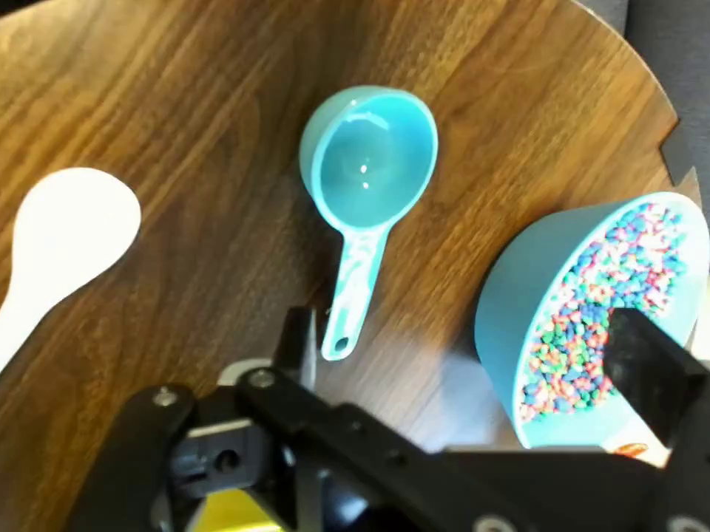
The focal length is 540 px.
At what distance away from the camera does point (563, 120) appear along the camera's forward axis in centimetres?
32.7

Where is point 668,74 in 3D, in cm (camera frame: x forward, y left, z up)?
(120.8, -69.6, 42.7)

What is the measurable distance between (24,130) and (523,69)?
9.44 inches

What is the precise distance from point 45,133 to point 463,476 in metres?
0.182

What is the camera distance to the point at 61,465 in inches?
9.20

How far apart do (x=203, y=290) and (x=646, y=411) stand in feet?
0.580

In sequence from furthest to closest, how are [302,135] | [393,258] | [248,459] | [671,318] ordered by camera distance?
[671,318] > [393,258] > [302,135] > [248,459]

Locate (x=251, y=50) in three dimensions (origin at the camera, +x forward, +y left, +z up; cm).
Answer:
(21.6, 4.1, 8.5)

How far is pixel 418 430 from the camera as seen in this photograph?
358 millimetres

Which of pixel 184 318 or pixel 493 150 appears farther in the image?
pixel 493 150

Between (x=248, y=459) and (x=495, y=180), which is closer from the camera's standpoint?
(x=248, y=459)

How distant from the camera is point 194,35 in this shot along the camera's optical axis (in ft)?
0.665

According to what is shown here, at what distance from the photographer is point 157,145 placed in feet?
0.687

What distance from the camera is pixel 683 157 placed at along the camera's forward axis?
1.342 feet

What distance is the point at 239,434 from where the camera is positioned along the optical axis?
112mm

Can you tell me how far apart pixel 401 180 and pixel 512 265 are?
0.107 metres

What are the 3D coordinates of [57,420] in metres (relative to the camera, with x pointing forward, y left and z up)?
(0.226, 0.124, -0.064)

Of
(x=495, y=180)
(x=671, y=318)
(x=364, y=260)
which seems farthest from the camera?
(x=671, y=318)

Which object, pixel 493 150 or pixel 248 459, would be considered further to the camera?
pixel 493 150

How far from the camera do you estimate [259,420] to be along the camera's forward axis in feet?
0.346

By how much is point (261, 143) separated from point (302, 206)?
0.036m

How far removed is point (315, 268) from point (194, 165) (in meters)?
0.079

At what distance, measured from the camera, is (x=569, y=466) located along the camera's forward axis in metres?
0.091
